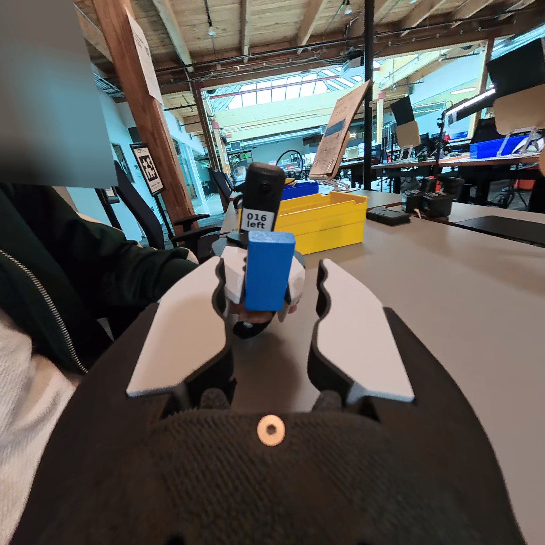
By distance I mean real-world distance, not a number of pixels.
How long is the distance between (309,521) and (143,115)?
2.08 m

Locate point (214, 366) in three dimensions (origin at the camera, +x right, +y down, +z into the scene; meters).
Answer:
(-0.018, 0.028, 0.069)

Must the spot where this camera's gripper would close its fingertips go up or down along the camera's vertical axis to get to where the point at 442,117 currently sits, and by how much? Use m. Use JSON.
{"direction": "up", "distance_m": 1.215}

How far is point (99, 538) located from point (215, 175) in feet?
8.47

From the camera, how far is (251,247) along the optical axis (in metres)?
0.14

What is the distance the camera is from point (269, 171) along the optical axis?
24.5cm

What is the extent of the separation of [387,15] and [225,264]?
7328 millimetres

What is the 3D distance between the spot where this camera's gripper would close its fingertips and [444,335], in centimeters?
22.3

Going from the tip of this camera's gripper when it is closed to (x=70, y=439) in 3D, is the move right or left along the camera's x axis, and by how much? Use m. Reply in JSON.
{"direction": "left", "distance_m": 0.045}

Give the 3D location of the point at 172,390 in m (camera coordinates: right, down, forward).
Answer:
(-0.027, 0.032, 0.062)

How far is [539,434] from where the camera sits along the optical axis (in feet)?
0.51

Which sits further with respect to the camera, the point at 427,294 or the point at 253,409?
the point at 427,294

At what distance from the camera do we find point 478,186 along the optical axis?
1.98 m

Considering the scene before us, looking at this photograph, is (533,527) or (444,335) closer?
(533,527)

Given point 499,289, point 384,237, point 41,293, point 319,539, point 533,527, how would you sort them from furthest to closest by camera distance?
point 384,237, point 499,289, point 41,293, point 533,527, point 319,539

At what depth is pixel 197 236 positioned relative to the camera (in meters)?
1.07

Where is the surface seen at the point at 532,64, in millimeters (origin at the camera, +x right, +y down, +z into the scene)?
(1390, -1112, 1223)

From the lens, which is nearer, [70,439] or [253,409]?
[70,439]

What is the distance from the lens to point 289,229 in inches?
19.19

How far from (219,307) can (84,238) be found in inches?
13.61

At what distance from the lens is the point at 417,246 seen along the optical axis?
18.26 inches

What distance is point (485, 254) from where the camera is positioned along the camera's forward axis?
0.39 meters

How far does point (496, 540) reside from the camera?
4.0cm

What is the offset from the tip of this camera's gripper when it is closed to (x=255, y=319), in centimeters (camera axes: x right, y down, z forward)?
(-1.8, 5.9, 10.4)

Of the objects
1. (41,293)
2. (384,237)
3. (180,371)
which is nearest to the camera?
(180,371)

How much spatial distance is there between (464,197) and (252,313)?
111.24 inches

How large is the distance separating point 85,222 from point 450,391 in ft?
1.43
